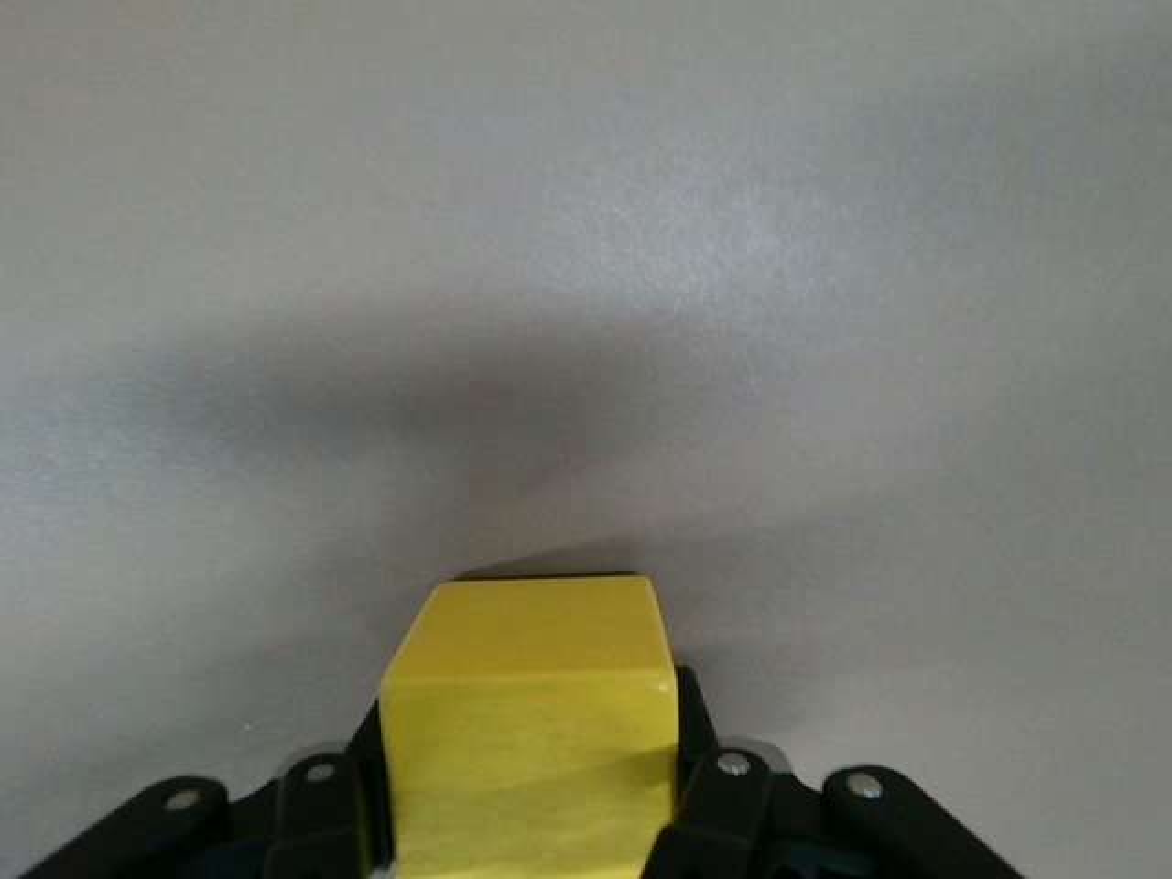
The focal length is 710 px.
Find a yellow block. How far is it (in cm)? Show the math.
Pixel: (526, 694)
Opposite edges: (383, 727), (676, 727)
Apparent size = 676 - 383 = 293 px
True size ~ 4.9 cm
Depth = focal length * true size / apparent size = 710 * 4.9 / 293 = 11.9 cm
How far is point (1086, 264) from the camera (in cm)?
15.3
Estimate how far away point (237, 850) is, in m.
0.103
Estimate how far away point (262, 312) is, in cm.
14.8
